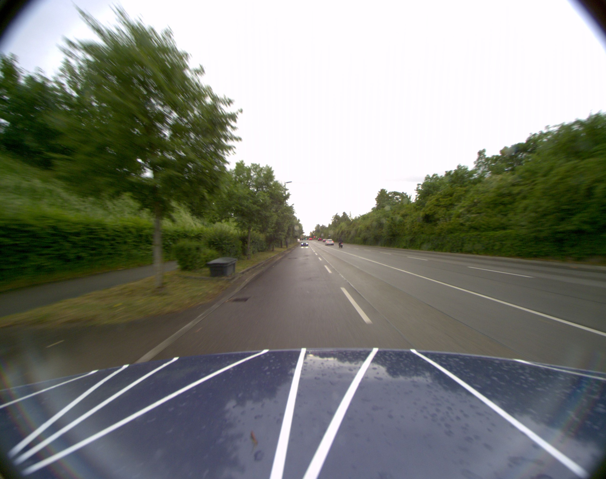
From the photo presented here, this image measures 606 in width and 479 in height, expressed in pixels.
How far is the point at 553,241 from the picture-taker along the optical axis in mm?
9823

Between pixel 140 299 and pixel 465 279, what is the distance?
10.4 meters

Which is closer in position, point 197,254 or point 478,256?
point 197,254

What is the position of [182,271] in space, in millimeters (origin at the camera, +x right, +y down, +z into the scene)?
(-4587, 1115, 8013)

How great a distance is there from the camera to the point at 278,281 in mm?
8592

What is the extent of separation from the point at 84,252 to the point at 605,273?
18614 millimetres

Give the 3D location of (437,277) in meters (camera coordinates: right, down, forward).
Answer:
(5.32, 1.44, 8.49)

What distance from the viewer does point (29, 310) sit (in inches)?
171

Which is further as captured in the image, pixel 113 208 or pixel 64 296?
pixel 113 208

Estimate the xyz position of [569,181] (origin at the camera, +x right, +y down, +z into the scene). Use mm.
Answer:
(12424, -2808, 9973)

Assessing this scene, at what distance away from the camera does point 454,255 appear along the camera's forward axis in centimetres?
1574

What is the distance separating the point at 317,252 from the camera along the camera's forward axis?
2615 cm

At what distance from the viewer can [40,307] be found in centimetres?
454

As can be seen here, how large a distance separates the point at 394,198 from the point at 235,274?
65.2 meters

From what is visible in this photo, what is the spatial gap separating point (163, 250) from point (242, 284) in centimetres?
671

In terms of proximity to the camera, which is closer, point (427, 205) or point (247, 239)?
point (247, 239)

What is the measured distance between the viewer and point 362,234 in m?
42.6

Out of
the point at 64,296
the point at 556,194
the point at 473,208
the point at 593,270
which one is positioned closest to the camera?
the point at 64,296

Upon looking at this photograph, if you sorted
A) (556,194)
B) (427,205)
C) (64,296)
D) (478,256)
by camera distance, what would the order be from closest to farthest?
(64,296), (556,194), (478,256), (427,205)

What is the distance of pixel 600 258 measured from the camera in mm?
8243

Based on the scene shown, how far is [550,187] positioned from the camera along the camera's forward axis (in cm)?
938

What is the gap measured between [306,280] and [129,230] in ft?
26.3

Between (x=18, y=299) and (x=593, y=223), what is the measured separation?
18644 millimetres
